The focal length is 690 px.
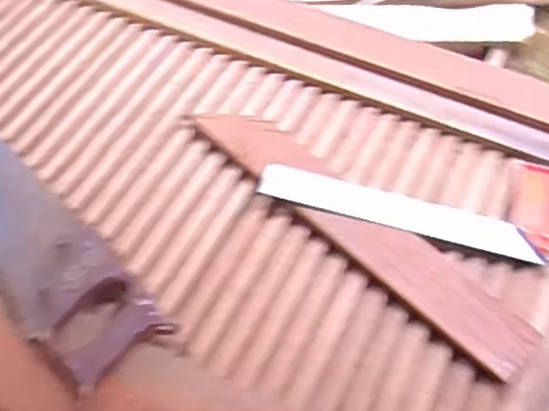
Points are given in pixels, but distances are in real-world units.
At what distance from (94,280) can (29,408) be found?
0.13 meters

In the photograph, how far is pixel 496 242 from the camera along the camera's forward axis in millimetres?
704

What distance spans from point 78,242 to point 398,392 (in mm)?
345

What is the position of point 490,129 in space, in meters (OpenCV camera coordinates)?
(0.252, -0.089, 0.794)

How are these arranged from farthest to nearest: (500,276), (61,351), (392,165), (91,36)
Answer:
(91,36)
(392,165)
(500,276)
(61,351)

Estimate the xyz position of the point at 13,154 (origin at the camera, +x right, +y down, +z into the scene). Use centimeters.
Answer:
(-29.1, -5.7, 78.3)

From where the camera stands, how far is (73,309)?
0.65 m

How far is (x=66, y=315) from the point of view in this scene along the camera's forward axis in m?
0.64

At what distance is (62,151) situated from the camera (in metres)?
0.79

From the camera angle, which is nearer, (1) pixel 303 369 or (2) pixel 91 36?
(1) pixel 303 369

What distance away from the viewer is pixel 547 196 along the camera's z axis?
2.468 feet

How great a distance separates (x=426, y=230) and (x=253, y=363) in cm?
22.7

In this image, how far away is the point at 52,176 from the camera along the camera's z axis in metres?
0.77

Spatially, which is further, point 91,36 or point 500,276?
point 91,36

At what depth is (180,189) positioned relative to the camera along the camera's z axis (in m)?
0.76

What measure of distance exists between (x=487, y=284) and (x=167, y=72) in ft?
1.49

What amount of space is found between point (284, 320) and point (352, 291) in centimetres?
7.4

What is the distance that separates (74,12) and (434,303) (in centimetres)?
60.8

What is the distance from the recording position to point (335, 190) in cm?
74.5

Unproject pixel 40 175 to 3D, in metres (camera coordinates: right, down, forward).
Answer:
(-0.255, -0.033, 0.766)

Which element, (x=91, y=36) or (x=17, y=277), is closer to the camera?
(x=17, y=277)

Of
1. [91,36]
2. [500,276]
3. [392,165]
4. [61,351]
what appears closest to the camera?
[61,351]

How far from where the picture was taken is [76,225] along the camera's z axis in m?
0.72
